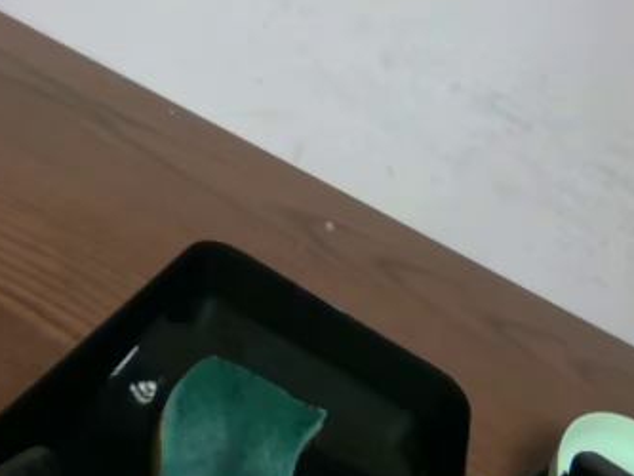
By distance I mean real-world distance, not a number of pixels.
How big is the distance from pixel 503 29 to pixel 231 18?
0.790ft

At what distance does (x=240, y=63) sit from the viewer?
586 millimetres

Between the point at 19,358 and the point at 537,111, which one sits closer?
the point at 19,358

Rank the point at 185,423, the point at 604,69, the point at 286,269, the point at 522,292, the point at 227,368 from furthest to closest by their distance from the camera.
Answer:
the point at 522,292, the point at 604,69, the point at 286,269, the point at 227,368, the point at 185,423

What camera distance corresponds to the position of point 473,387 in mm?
447

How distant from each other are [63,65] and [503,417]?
18.96 inches

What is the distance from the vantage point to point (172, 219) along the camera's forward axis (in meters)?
0.45

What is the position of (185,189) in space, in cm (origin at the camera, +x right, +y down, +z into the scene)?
(-10.4, -3.8, 49.1)

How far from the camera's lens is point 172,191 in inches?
18.88

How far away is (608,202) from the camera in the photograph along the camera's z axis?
58.8 centimetres

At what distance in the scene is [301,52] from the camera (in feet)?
1.88

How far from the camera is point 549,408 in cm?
47.2

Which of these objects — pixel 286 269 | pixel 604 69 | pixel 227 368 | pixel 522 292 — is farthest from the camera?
pixel 522 292

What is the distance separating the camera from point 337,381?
1.214ft

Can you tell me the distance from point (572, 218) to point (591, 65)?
14.3 centimetres

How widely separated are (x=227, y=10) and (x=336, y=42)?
0.338 feet

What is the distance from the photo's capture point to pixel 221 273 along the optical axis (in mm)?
369

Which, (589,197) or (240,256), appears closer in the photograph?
(240,256)

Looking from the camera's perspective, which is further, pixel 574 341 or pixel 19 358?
pixel 574 341

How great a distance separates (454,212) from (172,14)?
12.83 inches

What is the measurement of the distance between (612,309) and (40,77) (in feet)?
1.93

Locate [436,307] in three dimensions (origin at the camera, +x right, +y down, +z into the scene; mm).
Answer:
(101, 59, 522)

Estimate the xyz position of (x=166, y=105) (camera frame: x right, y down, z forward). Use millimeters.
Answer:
(-145, -127, 600)
